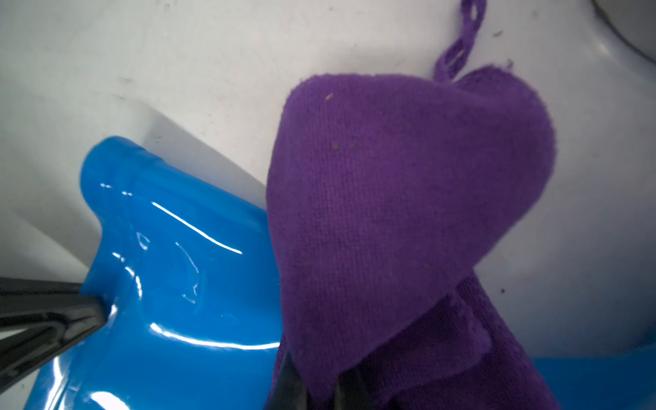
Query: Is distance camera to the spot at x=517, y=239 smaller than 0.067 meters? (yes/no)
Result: no
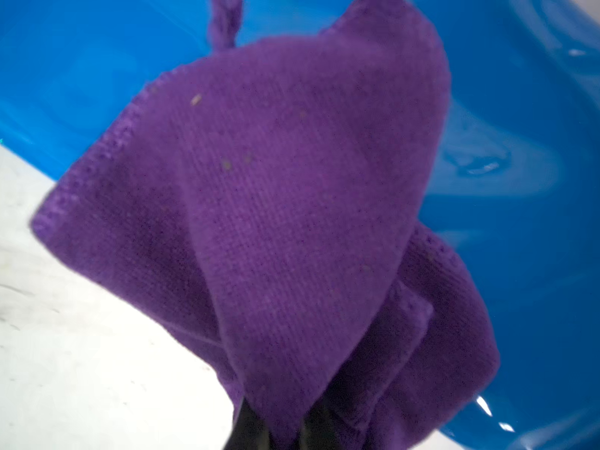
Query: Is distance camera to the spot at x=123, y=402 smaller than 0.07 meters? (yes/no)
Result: no
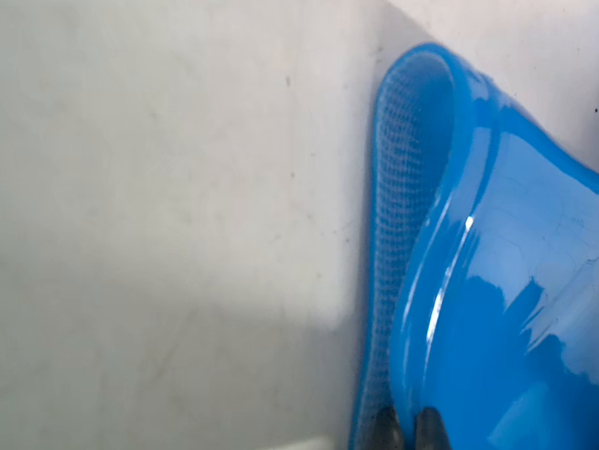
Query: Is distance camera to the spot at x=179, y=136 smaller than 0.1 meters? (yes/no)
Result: yes
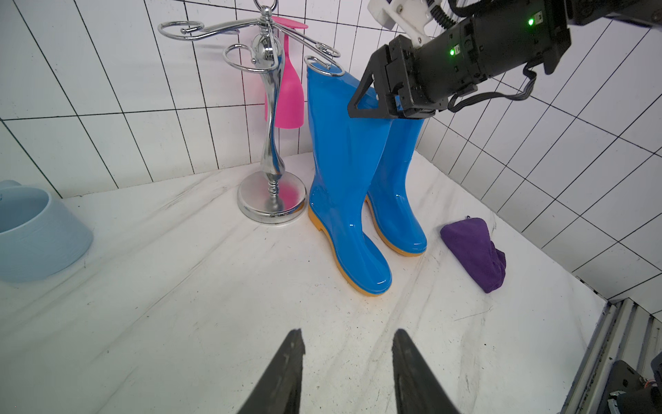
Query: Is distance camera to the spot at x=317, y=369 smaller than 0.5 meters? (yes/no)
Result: yes
